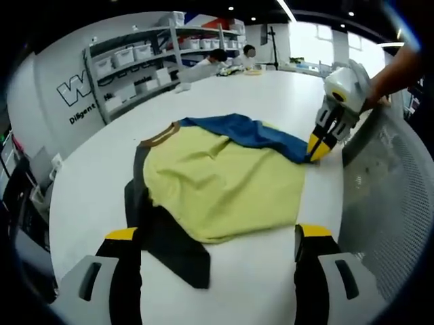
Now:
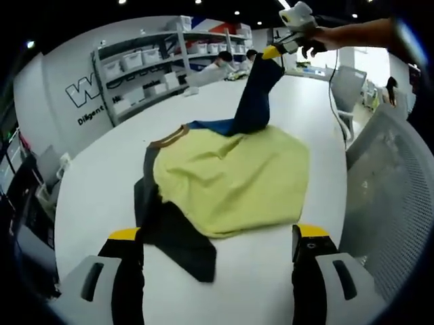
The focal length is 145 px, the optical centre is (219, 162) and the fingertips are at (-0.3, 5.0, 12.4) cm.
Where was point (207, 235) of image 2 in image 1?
[200, 240]
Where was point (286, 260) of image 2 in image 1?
[284, 264]
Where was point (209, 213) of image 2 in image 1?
[201, 217]
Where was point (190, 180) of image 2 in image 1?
[182, 182]
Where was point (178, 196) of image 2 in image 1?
[169, 199]
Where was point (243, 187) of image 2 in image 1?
[236, 190]
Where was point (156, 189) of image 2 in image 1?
[147, 192]
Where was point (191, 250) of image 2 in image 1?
[184, 256]
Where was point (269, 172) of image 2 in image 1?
[263, 172]
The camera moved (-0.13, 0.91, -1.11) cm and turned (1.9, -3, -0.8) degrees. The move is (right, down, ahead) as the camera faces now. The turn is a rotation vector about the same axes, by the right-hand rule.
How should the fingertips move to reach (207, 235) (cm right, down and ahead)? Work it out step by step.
Match in image 1: (200, 240)
Lens distortion: too large to triangulate
Estimated depth ≈ 17.2 cm
Right of the camera ≈ -1.7 cm
Down from the camera ≈ 9.6 cm
Offset = (right, down, depth) - fingertips = (-1.7, 9.6, 17.2) - (-0.3, 5.0, 12.4) = (-1.4, 4.6, 4.8) cm
Is that point where the fingertips would close? no
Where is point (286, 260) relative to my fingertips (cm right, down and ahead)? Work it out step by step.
Match in image 1: (284, 264)
Lens distortion: too large to triangulate
Estimated depth ≈ 13.2 cm
Right of the camera ≈ 8.2 cm
Down from the camera ≈ 12.0 cm
Offset = (right, down, depth) - fingertips = (8.2, 12.0, 13.2) - (-0.3, 5.0, 12.4) = (8.5, 7.0, 0.8) cm
Is that point where the fingertips would close? no
